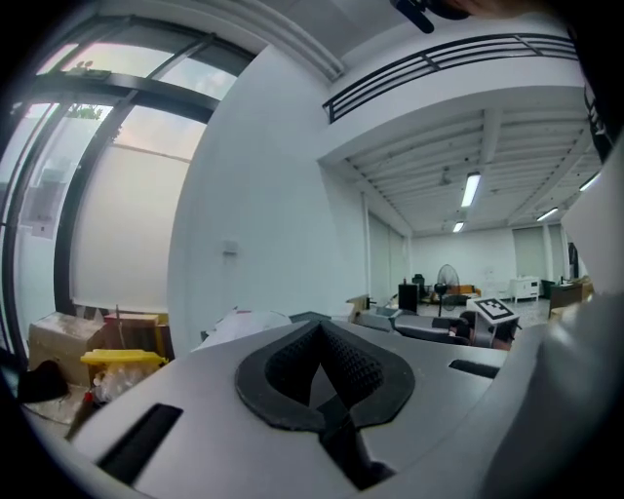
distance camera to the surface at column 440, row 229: 433.7 cm
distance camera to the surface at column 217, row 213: 86.4 cm
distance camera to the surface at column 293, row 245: 130.6 cm
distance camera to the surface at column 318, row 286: 148.6 cm
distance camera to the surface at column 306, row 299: 136.0 cm
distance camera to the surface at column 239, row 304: 92.2 cm
